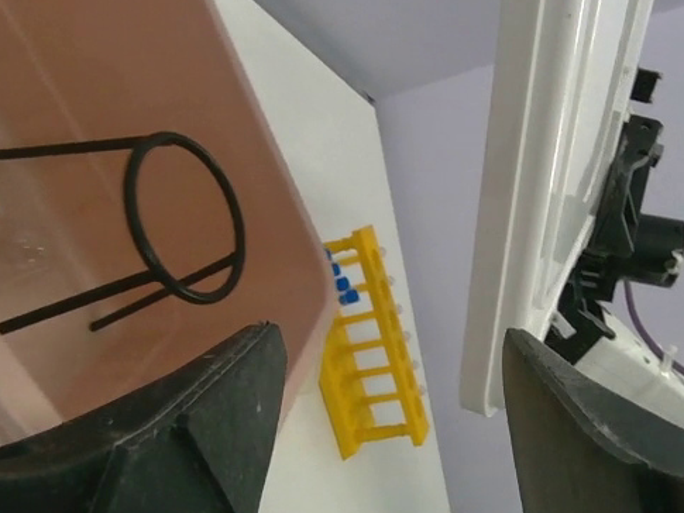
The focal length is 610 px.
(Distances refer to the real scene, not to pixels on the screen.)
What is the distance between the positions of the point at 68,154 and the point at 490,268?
25.8 cm

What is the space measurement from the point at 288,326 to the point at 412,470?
1.841 feet

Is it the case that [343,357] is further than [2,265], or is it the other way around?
[343,357]

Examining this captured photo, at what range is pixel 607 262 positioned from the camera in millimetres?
464

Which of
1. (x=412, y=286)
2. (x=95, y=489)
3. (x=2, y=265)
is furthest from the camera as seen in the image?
(x=412, y=286)

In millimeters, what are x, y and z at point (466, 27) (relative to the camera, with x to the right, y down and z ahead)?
(186, -340, 897)

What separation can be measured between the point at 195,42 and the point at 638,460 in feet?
1.027

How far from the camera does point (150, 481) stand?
0.259ft

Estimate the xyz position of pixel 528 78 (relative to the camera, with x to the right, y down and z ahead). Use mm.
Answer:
(55, -52, 175)

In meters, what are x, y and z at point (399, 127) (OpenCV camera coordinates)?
(0.104, -0.224, 1.067)

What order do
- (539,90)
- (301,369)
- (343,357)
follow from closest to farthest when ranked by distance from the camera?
1. (539,90)
2. (301,369)
3. (343,357)

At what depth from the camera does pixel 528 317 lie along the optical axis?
214 millimetres

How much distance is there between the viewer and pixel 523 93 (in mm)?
177

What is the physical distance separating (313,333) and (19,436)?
7.00 inches

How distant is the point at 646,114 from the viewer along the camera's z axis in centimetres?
91.9

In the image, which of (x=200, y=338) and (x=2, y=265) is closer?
(x=2, y=265)

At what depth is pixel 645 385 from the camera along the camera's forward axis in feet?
1.588

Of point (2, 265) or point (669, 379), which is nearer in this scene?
point (2, 265)

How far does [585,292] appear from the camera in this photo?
47.7 cm

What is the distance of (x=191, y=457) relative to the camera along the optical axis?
92 mm

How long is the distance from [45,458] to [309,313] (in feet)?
0.922

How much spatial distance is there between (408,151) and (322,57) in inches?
8.82

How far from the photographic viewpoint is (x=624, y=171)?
347 mm
